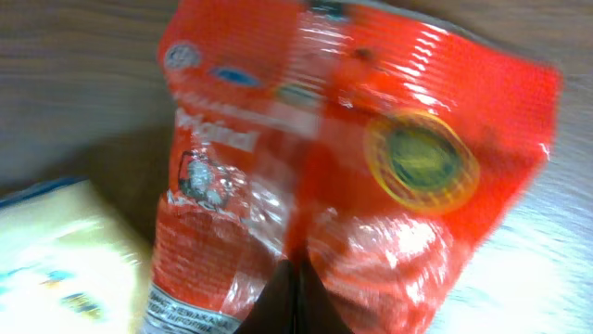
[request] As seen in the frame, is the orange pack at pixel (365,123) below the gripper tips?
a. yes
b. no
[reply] b
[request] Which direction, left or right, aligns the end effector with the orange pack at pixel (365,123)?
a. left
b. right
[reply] b
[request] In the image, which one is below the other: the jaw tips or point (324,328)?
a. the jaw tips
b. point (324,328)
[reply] b
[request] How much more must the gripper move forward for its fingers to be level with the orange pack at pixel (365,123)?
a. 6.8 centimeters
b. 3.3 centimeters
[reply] b
